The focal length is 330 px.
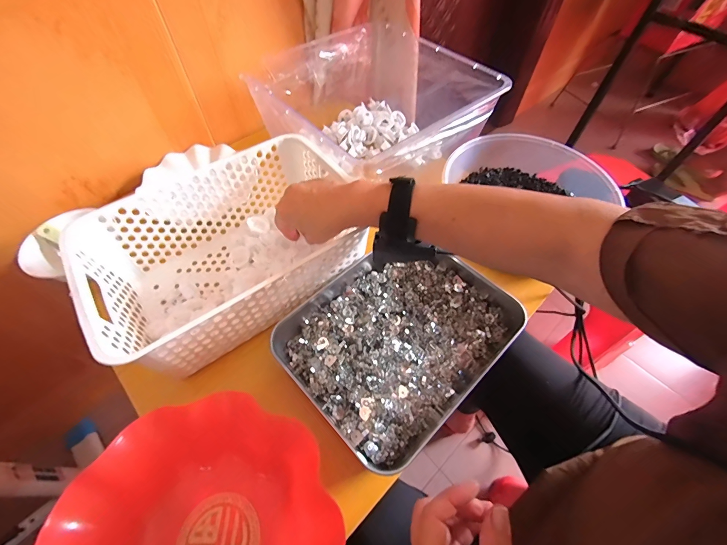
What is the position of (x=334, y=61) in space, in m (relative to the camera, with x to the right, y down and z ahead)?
(-0.058, -0.423, 0.657)

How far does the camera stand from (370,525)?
0.38 meters

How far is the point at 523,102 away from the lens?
5.179 ft

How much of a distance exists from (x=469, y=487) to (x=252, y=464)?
7.98 inches

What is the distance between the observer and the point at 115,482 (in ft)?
0.94

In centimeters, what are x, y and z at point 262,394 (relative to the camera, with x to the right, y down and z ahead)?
(-13.8, 16.5, 44.5)

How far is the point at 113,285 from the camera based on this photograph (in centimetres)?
39.2

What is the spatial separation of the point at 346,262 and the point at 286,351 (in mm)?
129

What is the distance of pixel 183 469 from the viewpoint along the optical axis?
310 mm

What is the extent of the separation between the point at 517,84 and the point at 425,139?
1.39 meters

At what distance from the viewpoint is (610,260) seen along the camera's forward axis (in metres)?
0.23

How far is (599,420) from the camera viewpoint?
0.41 m

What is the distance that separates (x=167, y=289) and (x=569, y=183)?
694 mm

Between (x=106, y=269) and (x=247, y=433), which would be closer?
(x=247, y=433)

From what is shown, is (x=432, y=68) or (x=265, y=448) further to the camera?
(x=432, y=68)

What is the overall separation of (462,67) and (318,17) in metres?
0.28

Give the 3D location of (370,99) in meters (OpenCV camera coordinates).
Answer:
(0.015, -0.361, 0.682)

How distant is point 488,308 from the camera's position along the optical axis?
416mm

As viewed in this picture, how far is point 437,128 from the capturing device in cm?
44.4

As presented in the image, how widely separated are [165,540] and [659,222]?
0.47 metres

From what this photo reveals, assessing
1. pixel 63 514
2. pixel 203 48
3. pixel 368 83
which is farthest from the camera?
pixel 368 83

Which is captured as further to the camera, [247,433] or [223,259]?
[223,259]

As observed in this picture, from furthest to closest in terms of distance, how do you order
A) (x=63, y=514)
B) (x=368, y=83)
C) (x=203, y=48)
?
(x=368, y=83) > (x=203, y=48) > (x=63, y=514)
